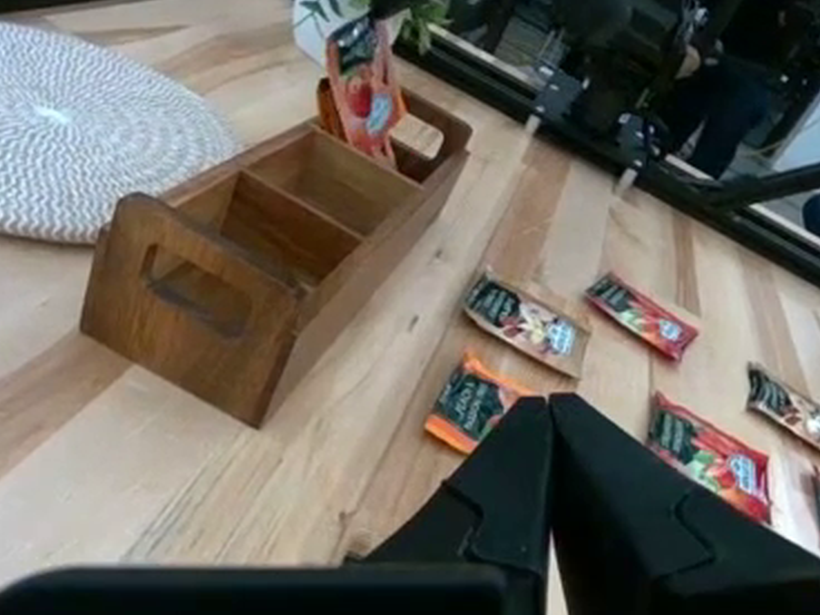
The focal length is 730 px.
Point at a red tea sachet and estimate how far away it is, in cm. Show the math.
Pixel: (720, 464)
Edges: (651, 422), (768, 492)
Size in pixels = √((768 − 651)² + (492 − 422)²) = 136 px
True size ≈ 7.3 cm
Distance = focal length × true size / size in pixels = 730 × 7.3 / 136 = 39.2 cm
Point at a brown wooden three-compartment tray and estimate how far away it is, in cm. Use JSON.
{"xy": [246, 261], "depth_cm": 24.2}
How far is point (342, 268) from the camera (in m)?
0.286
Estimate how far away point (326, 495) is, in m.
0.264
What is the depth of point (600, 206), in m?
0.648
